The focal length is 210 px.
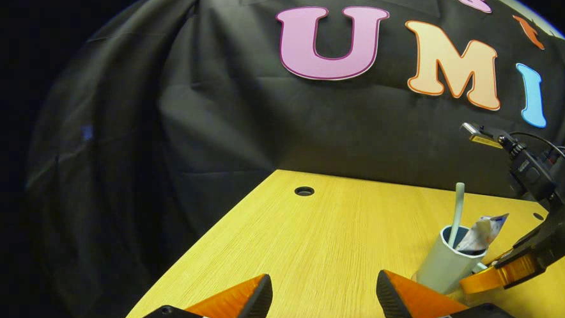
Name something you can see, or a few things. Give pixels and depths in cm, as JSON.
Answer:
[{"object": "wooden desktop", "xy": [312, 238], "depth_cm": 34.9}]

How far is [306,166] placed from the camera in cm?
63.2

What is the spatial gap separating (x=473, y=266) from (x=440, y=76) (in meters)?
0.564

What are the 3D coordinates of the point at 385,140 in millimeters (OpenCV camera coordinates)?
(294, -70, 538)

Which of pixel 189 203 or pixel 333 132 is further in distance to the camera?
pixel 189 203

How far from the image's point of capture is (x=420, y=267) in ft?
0.716

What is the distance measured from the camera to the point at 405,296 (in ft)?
0.249

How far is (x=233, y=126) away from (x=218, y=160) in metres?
0.135

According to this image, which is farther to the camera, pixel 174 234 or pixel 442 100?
pixel 174 234

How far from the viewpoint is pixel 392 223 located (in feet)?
1.218

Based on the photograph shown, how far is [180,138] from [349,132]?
21.58 inches

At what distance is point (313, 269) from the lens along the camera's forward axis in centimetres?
27.0

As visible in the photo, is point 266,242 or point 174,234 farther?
point 174,234

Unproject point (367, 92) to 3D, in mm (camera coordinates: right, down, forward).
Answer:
(220, -217, 505)

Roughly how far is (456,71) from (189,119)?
846 mm

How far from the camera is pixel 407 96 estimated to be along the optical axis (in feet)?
1.560

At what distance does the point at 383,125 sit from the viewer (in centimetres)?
52.5

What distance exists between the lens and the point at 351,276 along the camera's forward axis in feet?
0.808
